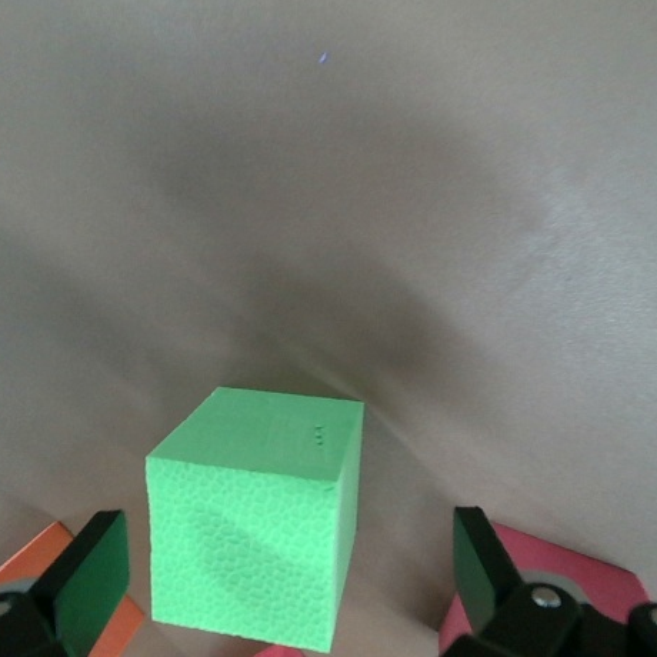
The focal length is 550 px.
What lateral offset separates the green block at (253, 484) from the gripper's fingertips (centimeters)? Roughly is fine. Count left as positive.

+1

